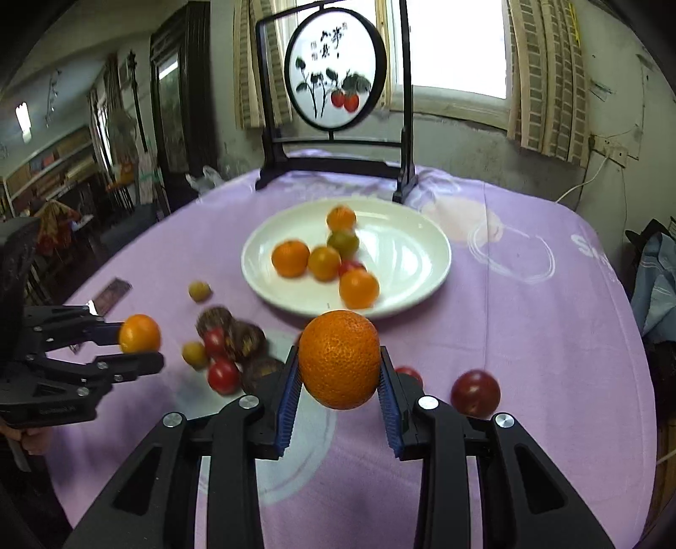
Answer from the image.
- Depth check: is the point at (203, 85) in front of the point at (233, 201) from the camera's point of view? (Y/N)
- N
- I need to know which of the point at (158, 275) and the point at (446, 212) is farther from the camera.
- the point at (446, 212)
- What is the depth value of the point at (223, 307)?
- 263 mm
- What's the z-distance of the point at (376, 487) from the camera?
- 141 mm
